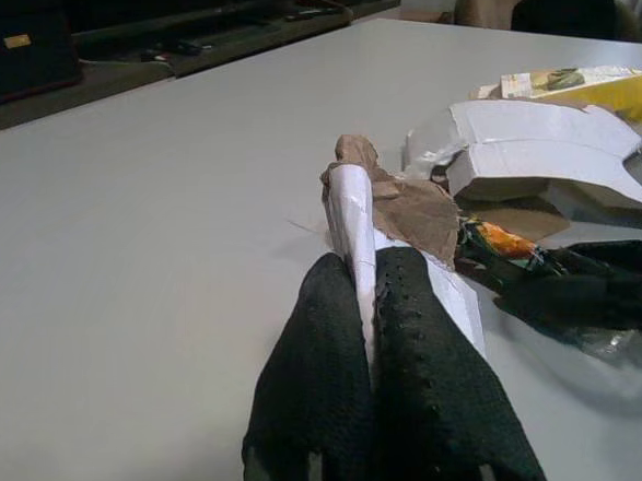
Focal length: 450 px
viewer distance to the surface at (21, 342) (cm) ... 26.7
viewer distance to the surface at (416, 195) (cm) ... 11.6
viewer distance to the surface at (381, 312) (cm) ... 7.5
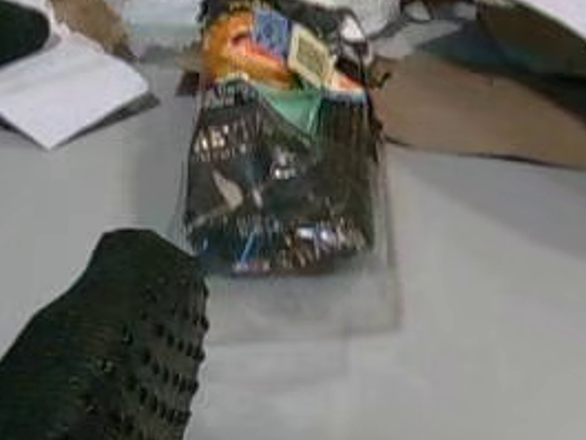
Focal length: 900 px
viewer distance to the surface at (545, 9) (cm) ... 24.8
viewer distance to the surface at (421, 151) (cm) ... 28.1
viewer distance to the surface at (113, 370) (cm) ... 7.4
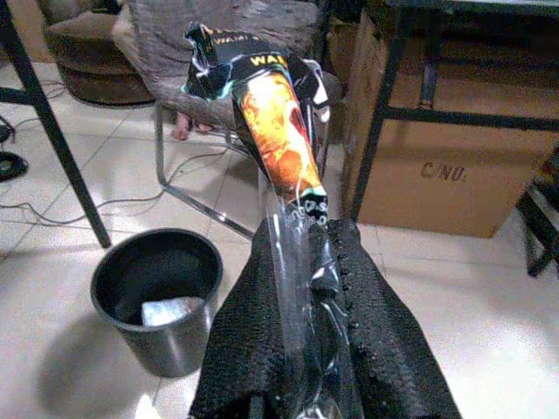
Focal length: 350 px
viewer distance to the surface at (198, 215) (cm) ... 116.0
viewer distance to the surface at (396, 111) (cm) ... 76.3
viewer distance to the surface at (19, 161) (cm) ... 129.7
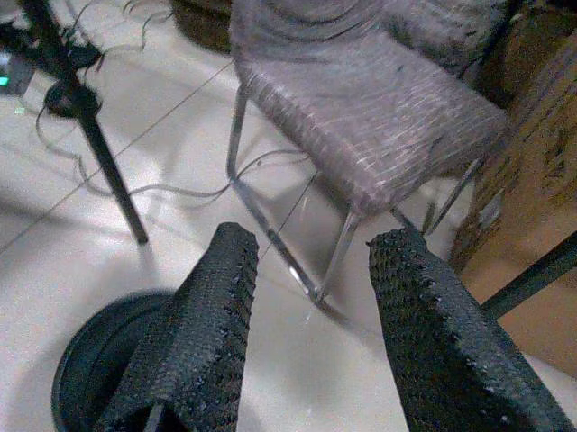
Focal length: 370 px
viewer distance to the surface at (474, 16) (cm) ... 92.9
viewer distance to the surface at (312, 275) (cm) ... 89.7
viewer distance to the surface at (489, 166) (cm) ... 104.8
